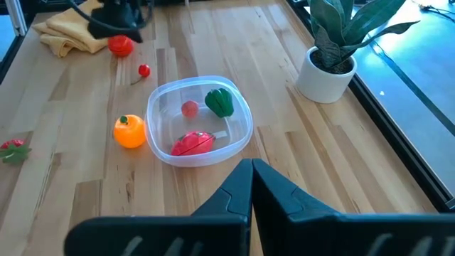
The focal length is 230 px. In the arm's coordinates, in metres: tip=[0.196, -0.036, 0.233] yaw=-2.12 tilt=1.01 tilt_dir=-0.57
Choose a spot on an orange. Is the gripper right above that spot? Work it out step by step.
Orange: pixel (130, 125)
Where the gripper would land: (231, 254)
Error right in the image ≈ -0.166 m
Error up in the image ≈ 0.177 m
Image right, in the arm's axes = (cos(yaw), sin(yaw)) = (cos(-2.12), sin(-2.12)) = (-0.522, -0.853)
Image up, in the arm's axes = (-sin(yaw), cos(yaw)) = (0.853, -0.522)
Move = error right · image right + error up · image up = -0.166 · (-0.522, -0.853) + 0.177 · (0.853, -0.522) = (0.238, 0.049) m
New position = tip + move = (0.196, -0.036) + (0.238, 0.049) = (0.434, 0.013) m
Distance to move = √(0.238² + 0.049²) = 0.243 m
Lined up (within 0.02 m)? 0.243 ≥ 0.02, so no
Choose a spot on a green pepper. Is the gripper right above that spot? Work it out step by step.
Green pepper: pixel (218, 98)
Where the gripper would land: (231, 254)
Error right in the image ≈ -0.025 m
Error up in the image ≈ 0.242 m
Image right, in the arm's axes = (cos(yaw), sin(yaw)) = (cos(-2.12), sin(-2.12)) = (-0.522, -0.853)
Image up, in the arm's axes = (-sin(yaw), cos(yaw)) = (0.853, -0.522)
Move = error right · image right + error up · image up = -0.025 · (-0.522, -0.853) + 0.242 · (0.853, -0.522) = (0.219, -0.105) m
New position = tip + move = (0.196, -0.036) + (0.219, -0.105) = (0.415, -0.141) m
Distance to move = √(0.219² + (-0.105)²) = 0.243 m
Lined up (within 0.02 m)? 0.243 ≥ 0.02, so no
